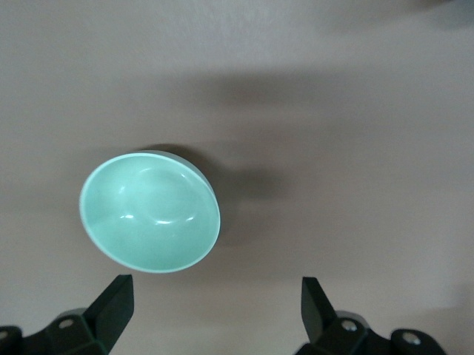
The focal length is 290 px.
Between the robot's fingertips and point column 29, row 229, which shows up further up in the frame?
point column 29, row 229

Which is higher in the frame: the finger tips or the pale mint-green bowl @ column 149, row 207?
the pale mint-green bowl @ column 149, row 207

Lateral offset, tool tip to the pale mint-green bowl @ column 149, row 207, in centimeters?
left: 8.8

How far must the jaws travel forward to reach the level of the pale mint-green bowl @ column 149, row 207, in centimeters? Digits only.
15.9

